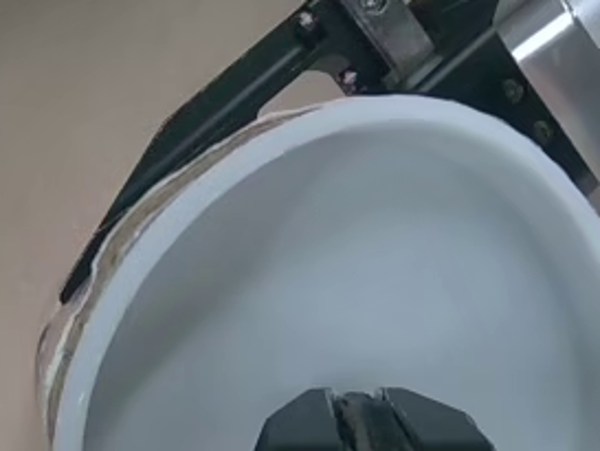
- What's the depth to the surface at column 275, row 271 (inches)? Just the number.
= 4.1
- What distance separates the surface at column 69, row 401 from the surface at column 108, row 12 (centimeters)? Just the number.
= 14.9
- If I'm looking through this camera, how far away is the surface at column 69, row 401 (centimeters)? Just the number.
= 7.8
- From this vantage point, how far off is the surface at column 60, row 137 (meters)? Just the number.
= 0.203
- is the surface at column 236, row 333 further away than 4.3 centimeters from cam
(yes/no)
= yes
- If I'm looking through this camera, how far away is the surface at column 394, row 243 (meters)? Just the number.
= 0.105
